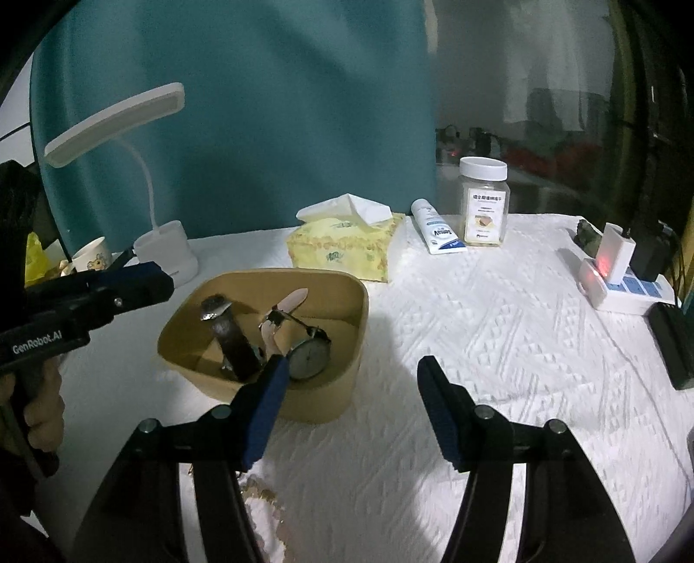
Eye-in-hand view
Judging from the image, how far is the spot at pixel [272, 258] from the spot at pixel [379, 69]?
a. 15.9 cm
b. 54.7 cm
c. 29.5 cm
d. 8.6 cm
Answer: c.
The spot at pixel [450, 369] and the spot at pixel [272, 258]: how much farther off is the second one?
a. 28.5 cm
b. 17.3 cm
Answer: b.
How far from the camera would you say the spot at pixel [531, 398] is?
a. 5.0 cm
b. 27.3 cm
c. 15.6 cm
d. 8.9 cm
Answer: c.
